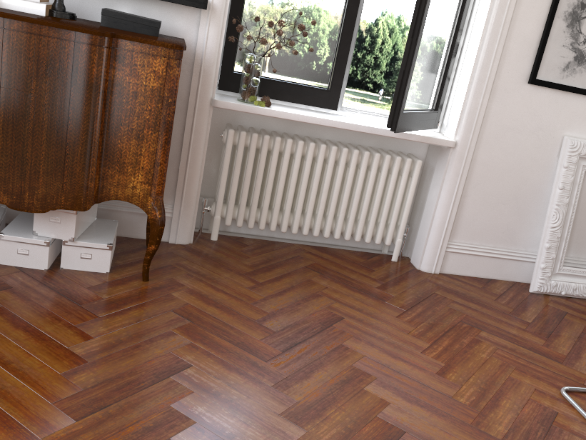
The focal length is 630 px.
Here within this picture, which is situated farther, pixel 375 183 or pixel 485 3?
pixel 375 183

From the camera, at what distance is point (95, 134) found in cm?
295

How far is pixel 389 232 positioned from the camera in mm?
4277

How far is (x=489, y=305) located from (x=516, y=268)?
634 mm

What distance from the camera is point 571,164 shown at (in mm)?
4128

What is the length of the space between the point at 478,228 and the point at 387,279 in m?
0.78

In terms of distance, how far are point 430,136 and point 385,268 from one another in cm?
91

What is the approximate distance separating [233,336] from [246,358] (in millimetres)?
200

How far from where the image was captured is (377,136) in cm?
432

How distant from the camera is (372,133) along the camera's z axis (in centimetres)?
409

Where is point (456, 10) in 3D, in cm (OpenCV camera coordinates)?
(101, -129, 389)

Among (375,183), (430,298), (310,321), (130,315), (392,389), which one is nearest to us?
(392,389)

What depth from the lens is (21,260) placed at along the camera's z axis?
317 centimetres

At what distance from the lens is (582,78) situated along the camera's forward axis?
401 cm

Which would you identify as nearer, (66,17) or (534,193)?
(66,17)

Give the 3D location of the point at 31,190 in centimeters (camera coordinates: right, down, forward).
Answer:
(-121, -14, 297)

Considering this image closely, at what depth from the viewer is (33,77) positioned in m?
2.81

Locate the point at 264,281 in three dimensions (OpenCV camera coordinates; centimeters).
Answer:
(-16, 35, 359)

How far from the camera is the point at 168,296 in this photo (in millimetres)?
3185

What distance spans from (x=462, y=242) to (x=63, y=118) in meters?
2.66

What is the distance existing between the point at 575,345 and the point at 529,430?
44.9 inches

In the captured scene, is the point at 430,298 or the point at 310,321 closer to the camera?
the point at 310,321

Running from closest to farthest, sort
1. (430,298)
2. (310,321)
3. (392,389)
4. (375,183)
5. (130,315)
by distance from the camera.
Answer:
(392,389)
(130,315)
(310,321)
(430,298)
(375,183)
